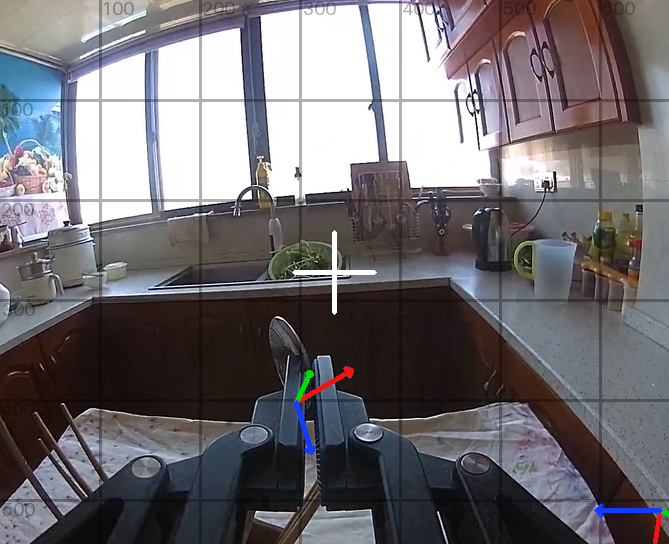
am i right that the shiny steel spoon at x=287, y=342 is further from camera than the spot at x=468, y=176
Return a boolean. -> False
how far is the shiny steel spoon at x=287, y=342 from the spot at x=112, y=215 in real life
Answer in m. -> 2.27 m or so.
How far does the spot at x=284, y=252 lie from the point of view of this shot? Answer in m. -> 1.48 m or so.
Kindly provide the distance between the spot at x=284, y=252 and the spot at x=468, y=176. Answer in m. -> Around 1.09 m, point to point.
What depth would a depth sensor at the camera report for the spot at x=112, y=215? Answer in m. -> It's 1.88 m away.
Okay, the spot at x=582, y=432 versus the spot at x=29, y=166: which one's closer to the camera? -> The spot at x=582, y=432 sits closer.
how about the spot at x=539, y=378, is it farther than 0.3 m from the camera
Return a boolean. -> True
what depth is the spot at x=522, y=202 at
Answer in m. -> That's 1.55 m.
